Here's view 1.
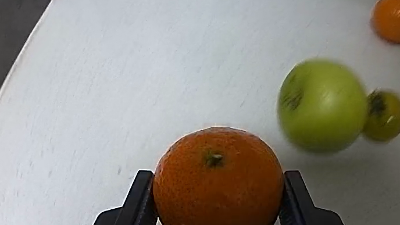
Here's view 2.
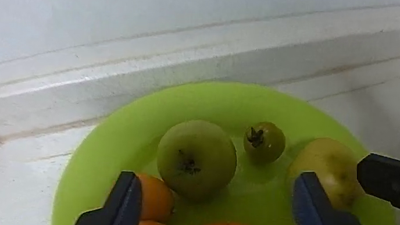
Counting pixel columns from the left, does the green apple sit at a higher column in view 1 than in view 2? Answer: yes
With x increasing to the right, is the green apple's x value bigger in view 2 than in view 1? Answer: no
